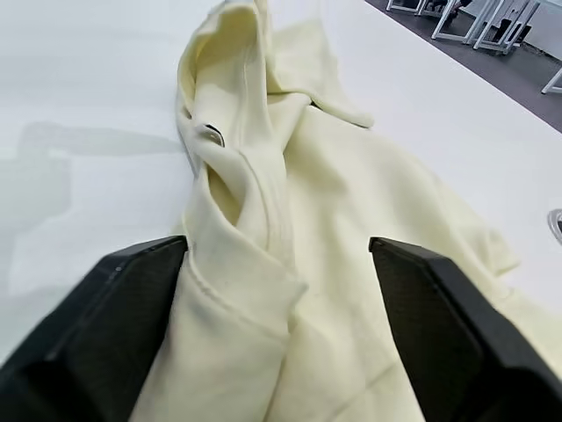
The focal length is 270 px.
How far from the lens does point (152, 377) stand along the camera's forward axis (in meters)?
0.072

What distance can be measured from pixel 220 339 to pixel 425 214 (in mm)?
135

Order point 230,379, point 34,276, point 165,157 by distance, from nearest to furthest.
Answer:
point 230,379 < point 34,276 < point 165,157

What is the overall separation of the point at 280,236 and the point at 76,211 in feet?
0.315

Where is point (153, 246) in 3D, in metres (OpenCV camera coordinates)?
(-0.036, 0.006, 0.075)

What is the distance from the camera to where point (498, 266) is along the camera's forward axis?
149mm

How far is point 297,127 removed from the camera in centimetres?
18.0

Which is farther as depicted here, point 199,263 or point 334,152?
point 334,152

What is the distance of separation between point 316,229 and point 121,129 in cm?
13.0

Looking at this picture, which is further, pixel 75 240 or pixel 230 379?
pixel 75 240

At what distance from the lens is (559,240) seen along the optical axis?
0.175 m

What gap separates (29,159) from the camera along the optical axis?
0.134 meters

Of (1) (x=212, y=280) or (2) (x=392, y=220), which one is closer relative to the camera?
(1) (x=212, y=280)

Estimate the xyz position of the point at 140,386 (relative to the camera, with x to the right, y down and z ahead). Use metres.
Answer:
(-0.035, 0.040, 0.067)

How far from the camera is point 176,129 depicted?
6.74 inches

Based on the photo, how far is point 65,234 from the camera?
0.114m

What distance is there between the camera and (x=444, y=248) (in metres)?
0.146

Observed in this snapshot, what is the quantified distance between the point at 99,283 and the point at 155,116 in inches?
5.78

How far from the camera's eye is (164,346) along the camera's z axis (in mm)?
76

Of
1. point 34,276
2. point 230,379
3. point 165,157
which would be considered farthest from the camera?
point 165,157

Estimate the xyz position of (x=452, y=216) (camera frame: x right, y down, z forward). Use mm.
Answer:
(103, -6, 159)

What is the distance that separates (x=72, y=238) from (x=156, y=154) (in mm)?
64

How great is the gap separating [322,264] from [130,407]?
89 millimetres
